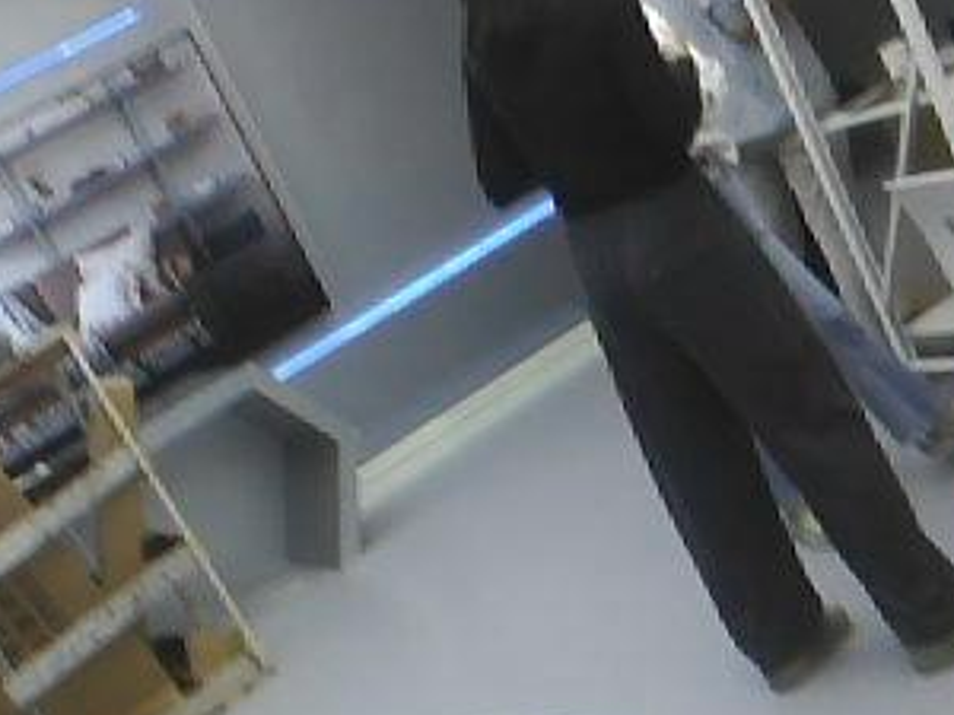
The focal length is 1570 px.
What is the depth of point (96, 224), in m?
5.06
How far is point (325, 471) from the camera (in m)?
4.75
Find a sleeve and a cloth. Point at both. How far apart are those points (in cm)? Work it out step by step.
Sleeve: at (507, 173), depth ~ 266.9 cm
Cloth: at (717, 363), depth ~ 253.9 cm
Difference in the image plane ~ 46.7 cm
Depth difference = 266.9 - 253.9 = 13.0 cm
Total distance = sqrt(difference in the image plane**2 + depth difference**2) = sqrt(46.7**2 + 13.0**2) = 48.5 cm
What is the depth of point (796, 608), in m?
2.83
